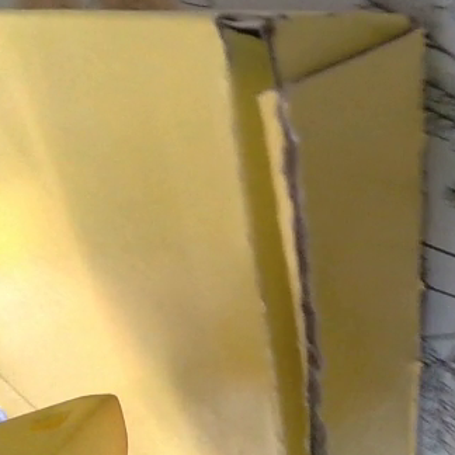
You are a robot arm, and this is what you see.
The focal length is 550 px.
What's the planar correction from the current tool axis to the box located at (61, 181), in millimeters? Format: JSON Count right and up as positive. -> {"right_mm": -52, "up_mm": 28}
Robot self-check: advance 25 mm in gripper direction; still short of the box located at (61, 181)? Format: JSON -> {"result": true}
